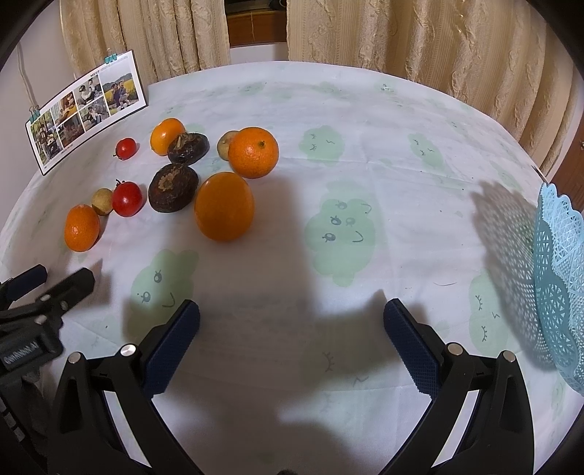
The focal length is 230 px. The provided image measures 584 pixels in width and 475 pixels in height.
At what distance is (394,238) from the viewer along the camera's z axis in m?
0.14

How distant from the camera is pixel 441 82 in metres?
0.43

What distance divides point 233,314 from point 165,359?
0.05m

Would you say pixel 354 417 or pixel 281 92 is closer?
pixel 354 417

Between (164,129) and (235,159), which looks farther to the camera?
(164,129)

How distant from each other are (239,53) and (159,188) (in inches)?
26.23

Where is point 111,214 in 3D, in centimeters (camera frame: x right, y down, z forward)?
(-16.4, -2.3, 15.8)

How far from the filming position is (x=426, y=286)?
117mm

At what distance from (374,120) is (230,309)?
263 mm

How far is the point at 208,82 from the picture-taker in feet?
1.10

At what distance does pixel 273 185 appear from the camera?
0.17 metres

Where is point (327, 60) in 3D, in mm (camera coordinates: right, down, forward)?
(107, -513, 485)

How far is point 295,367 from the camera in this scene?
9.7cm

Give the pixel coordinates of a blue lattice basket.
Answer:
(558, 285)

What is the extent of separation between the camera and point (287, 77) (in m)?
0.33

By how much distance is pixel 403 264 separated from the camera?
12.7 centimetres

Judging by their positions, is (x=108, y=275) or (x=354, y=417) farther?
(x=108, y=275)

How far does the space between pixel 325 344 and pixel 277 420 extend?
46 millimetres
